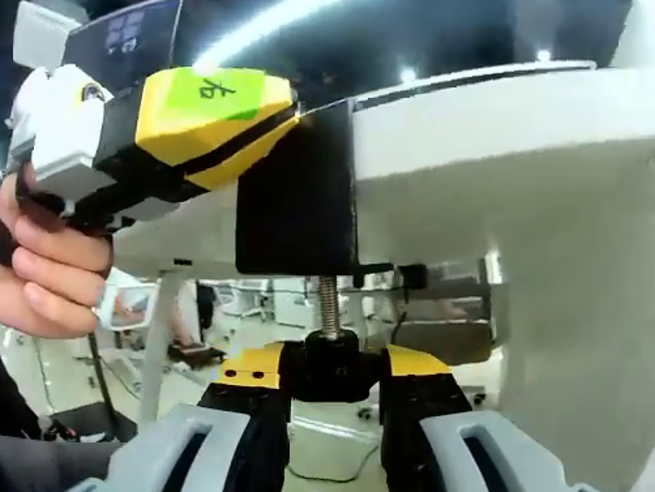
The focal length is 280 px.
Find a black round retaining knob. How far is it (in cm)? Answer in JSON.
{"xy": [333, 367], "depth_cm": 9.4}
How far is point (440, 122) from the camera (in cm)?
7.1
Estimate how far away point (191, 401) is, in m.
1.01
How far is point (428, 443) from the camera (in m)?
0.05
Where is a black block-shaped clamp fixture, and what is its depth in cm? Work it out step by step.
Location: (296, 201)
Endpoints: (296, 127), (296, 274)
Span in the image = 274 − 127 = 147 px
Physical span ≈ 4.8 cm
Distance from the camera = focal length × physical span ÷ span in the image = 280 × 4.8 ÷ 147 = 9.1 cm
